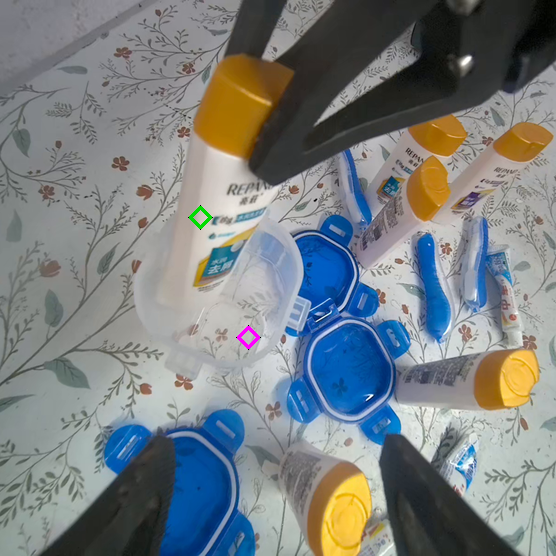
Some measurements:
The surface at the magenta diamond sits 27.5 centimetres from the camera.
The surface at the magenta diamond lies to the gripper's left.
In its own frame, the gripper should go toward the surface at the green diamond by 3.2 centimetres to the left and 5.4 centimetres up.
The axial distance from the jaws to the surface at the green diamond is 5.0 centimetres.
